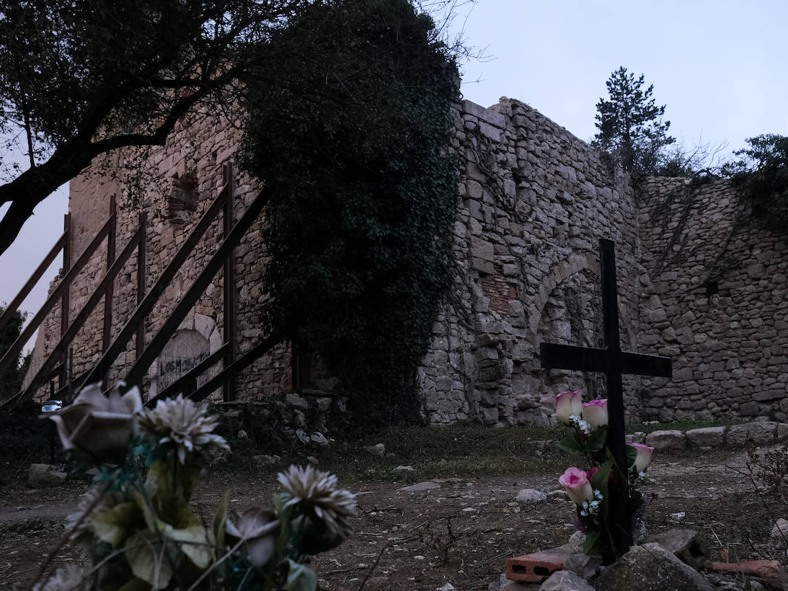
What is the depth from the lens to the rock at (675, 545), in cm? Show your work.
Edges: (648, 536), (703, 566)
True size across the view: about 21.3 cm
Size in the image = sqrt((703 - 648)^2 + (566 - 536)^2) = 63 px
Focal length: about 690 px
Depth = focal length * true size / size in the image = 690 * 21.3 / 63 = 233.3 cm
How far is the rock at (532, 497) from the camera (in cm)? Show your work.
Edges: (515, 496), (546, 496)
True size across the view: about 20.7 cm
Size in the image = 546 - 515 = 31 px
Depth = focal length * true size / size in the image = 690 * 20.7 / 31 = 460.7 cm
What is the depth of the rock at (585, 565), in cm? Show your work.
Edges: (568, 556), (598, 572)
True size across the view: about 11.3 cm
Size in the image = sqrt((598 - 568)^2 + (572 - 556)^2) = 34 px
Depth = focal length * true size / size in the image = 690 * 11.3 / 34 = 229.3 cm
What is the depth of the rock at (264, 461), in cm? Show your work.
Edges: (251, 461), (281, 461)
True size across the view: about 30.5 cm
Size in the image = 281 - 251 = 30 px
Depth = focal length * true size / size in the image = 690 * 30.5 / 30 = 701.5 cm
